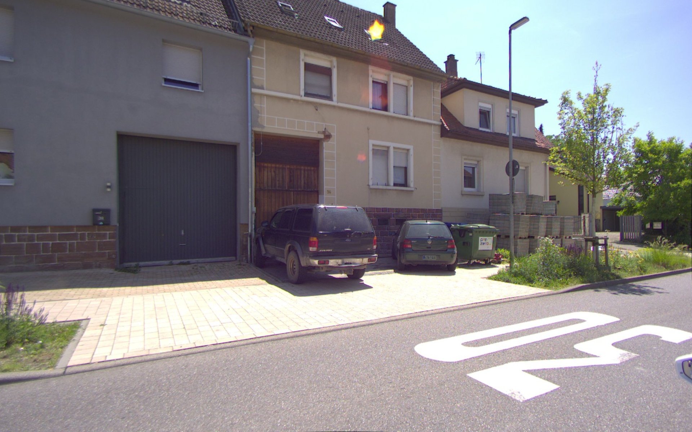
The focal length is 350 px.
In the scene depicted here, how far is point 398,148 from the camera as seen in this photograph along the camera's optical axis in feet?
48.0

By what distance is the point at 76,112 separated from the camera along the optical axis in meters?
9.01

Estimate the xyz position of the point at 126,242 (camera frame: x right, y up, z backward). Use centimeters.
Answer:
(-630, -64, -1005)

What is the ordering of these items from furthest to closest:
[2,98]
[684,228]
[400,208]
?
[684,228], [400,208], [2,98]

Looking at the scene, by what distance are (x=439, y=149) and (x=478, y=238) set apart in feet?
17.3

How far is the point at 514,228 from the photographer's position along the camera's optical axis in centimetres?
1328

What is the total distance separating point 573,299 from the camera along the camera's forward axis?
677 centimetres

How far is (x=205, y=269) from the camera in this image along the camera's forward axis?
9.49 m

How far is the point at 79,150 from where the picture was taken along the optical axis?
906cm

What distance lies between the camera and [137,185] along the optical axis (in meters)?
10.2

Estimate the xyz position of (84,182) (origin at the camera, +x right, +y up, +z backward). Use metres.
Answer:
(-6.78, 0.89, -9.11)

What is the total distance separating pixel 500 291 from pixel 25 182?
1119cm

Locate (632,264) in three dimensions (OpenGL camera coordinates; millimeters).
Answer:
(8402, -1308, -10508)

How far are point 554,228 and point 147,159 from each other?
49.7 feet

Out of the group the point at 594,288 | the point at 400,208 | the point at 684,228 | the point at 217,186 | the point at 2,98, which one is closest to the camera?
the point at 594,288

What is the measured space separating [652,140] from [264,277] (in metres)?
27.2

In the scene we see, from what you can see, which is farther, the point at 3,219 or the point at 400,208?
the point at 400,208

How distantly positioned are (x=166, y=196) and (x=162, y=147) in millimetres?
1366

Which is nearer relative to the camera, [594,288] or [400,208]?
[594,288]

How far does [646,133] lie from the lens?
23.6 metres

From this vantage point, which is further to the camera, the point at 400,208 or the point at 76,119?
the point at 400,208

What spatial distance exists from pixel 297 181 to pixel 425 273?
227 inches

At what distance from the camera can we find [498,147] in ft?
57.5
